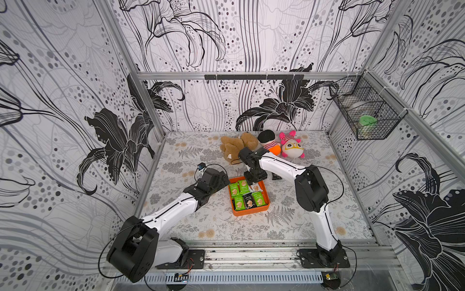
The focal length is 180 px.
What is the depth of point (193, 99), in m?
1.07
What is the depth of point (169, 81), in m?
0.98
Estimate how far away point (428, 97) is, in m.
0.63
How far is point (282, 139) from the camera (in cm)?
114.4
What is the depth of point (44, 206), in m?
0.52
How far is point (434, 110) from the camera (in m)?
0.62
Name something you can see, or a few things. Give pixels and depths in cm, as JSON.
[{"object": "green lidded cup", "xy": [366, 130], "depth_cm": 83.3}, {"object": "aluminium front rail", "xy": [247, 254], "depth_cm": 76.8}]
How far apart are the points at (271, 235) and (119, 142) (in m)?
0.83
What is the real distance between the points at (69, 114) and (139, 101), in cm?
45.2
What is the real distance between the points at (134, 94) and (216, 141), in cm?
53.5
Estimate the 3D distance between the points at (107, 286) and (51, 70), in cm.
79.5
